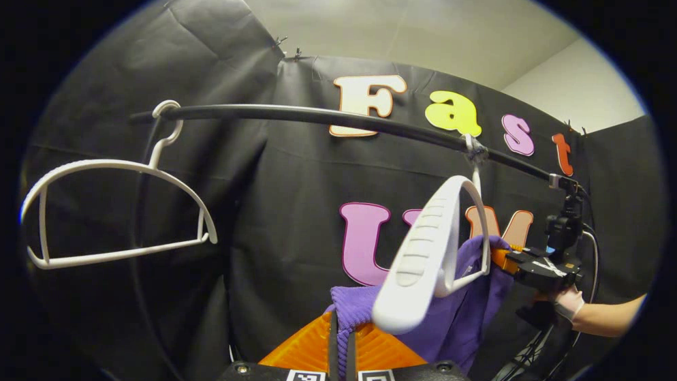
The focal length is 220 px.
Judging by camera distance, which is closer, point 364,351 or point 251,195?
point 364,351

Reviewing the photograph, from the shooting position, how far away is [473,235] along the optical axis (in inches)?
21.85

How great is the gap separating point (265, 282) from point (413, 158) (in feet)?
2.025

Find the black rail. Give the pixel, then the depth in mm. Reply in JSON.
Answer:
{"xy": [315, 114], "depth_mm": 198}

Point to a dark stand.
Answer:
[533, 364]

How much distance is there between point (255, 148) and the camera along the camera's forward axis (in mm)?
609

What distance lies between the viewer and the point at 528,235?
1.825ft

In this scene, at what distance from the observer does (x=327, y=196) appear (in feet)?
2.043

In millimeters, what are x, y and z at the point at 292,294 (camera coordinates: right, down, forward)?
(-135, 334, 549)

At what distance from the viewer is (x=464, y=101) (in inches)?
26.84

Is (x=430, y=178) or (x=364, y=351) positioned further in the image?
(x=430, y=178)

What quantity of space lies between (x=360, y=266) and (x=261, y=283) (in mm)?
298

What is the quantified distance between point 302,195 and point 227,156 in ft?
0.812

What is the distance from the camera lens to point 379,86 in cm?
68.3

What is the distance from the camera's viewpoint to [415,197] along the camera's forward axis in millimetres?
619

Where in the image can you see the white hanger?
[431,256]

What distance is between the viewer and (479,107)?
0.691 m

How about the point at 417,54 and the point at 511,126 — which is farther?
the point at 417,54

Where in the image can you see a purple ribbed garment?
(451, 317)

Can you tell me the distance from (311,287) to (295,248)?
0.446 feet

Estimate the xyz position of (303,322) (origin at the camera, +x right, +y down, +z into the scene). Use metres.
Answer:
(-0.107, 0.437, 0.524)
